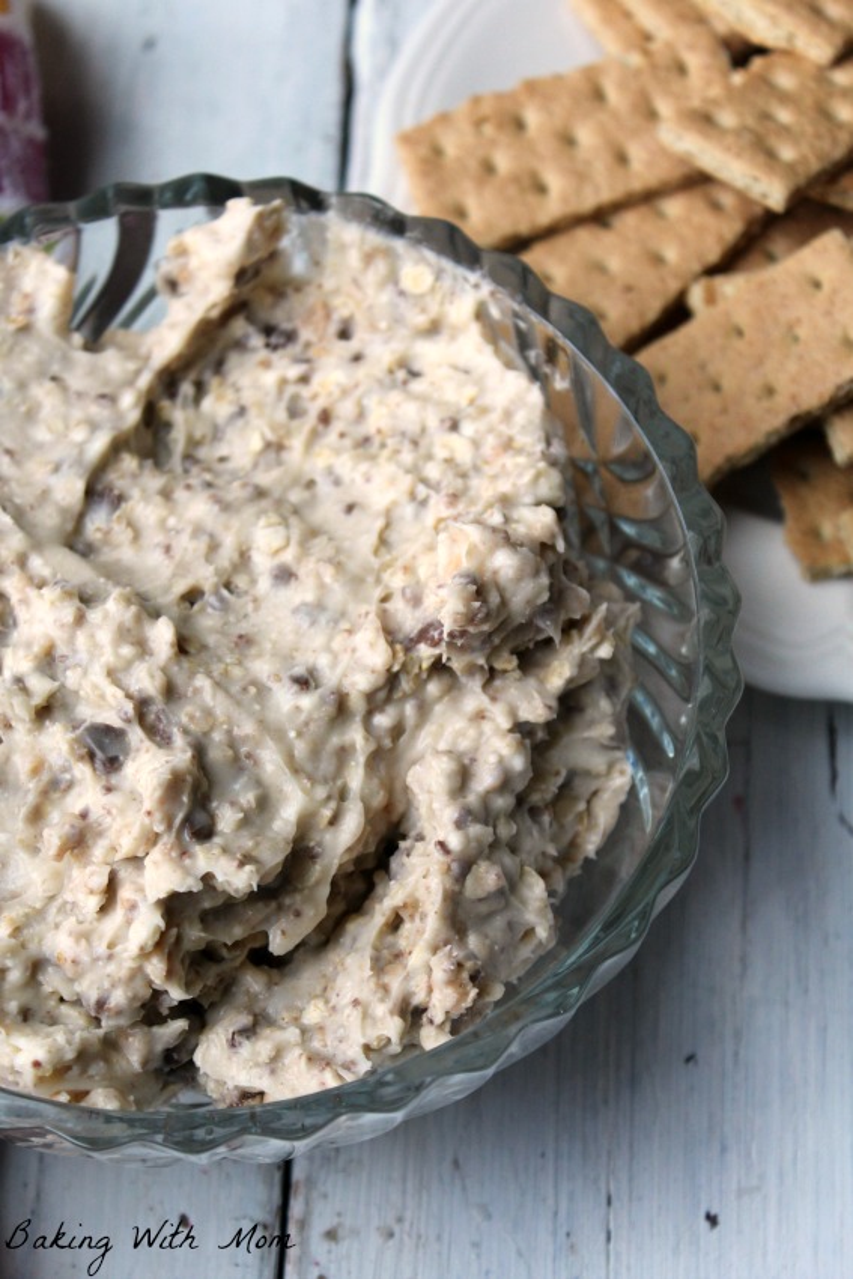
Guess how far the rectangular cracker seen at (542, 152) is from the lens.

approximately 44.7 cm

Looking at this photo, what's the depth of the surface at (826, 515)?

approximately 42.2 cm

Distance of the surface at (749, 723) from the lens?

approximately 42.2 cm

